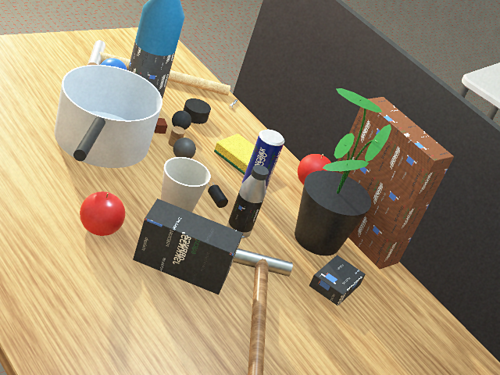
The picture puts the plug located at (217, 195) at a depth of 1.7m.
Out of pixel (84, 343) and pixel (331, 252), closest to the camera is pixel (84, 343).
Pixel (301, 226) appears at a camera distance of 1.7m.
Comparing the cap located at (198, 110) and pixel (419, 139), the smaller distance from the camera belongs to pixel (419, 139).
